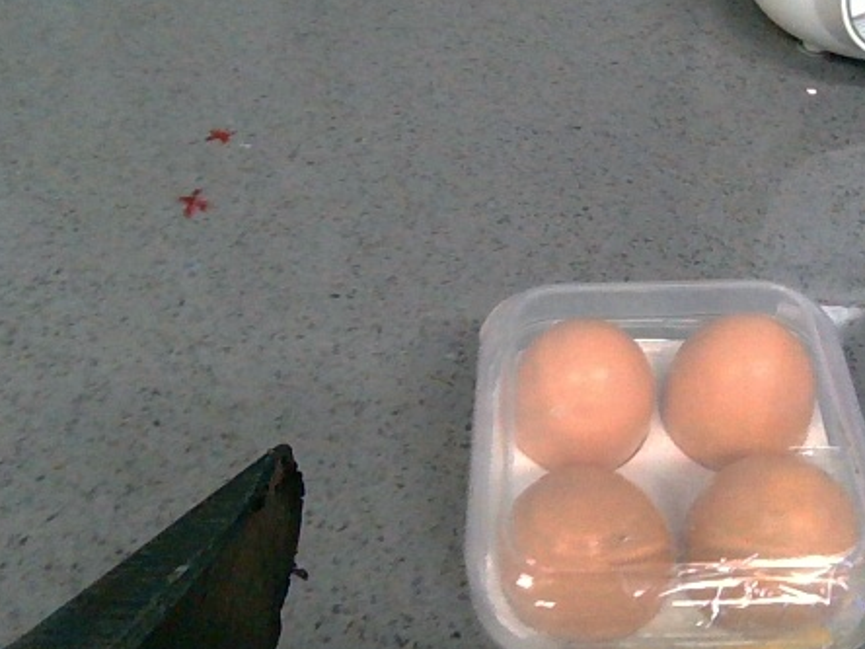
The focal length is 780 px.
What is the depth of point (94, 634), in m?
0.07
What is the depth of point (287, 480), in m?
0.10
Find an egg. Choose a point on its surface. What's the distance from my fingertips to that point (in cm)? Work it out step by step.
Where the fingertips would meet: pixel (616, 476), depth ≈ 10.2 cm
Egg: pixel (737, 396), depth ≈ 20.4 cm
Forward = object depth - fingertip depth = 20.4 - 10.2 = 10.2 cm
Right of the fingertips ≈ 4.1 cm
Down from the fingertips ≈ 0.1 cm
Straight-line distance = √(forward² + right² + down²) = √(10.2² + 4.1² + 0.1²) = 11.0 cm
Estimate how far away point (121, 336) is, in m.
0.28
